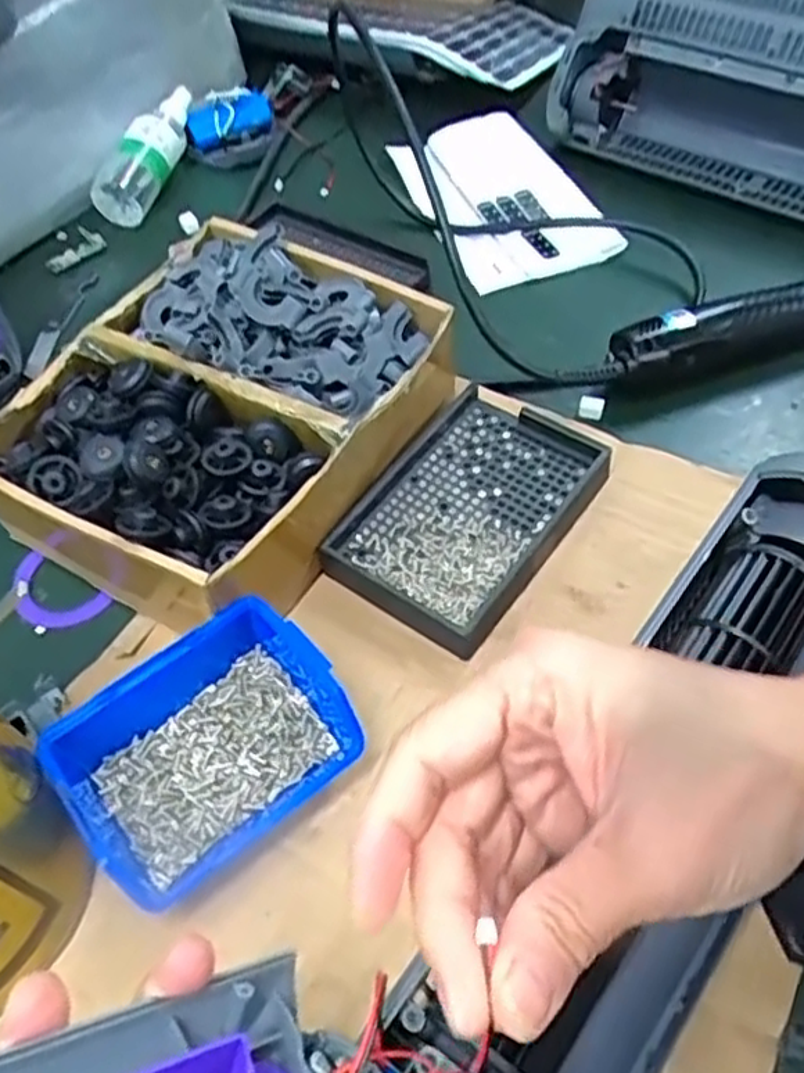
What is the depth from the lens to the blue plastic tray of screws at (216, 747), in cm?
35.7
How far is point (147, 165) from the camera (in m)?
0.63
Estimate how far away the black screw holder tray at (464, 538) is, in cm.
44.3
